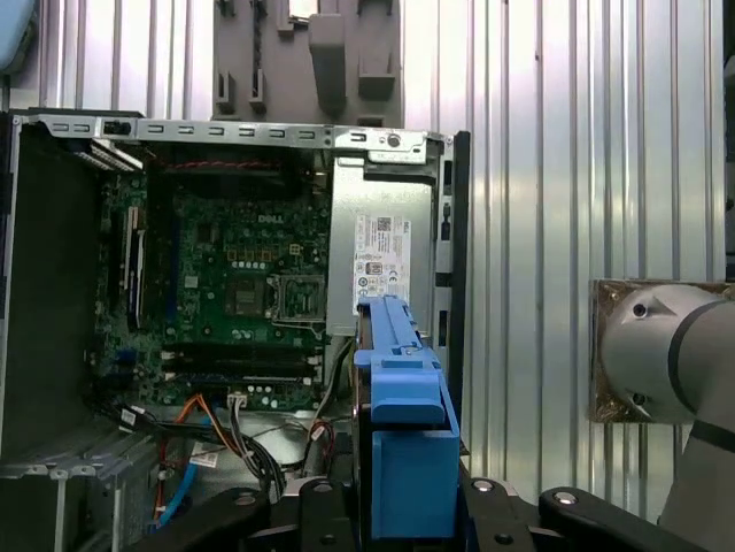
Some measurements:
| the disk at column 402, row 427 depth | 11.1 cm |
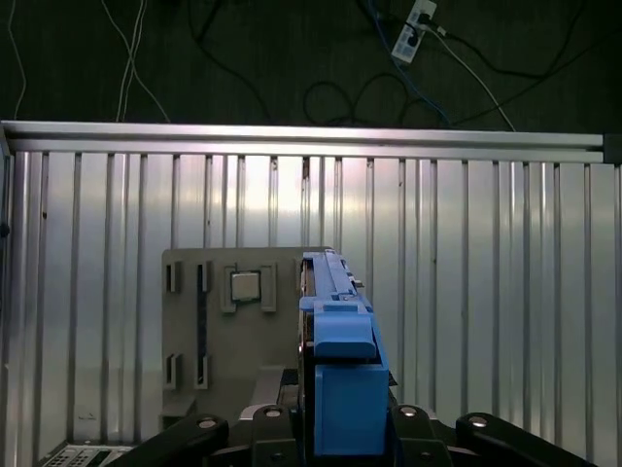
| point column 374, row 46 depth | 133.9 cm |
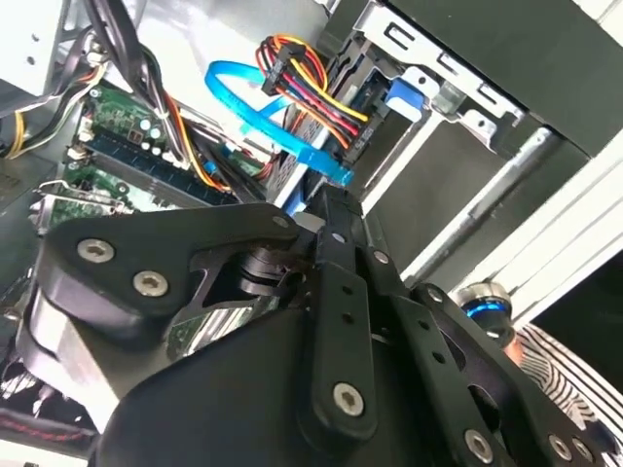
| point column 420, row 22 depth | 13.9 cm |
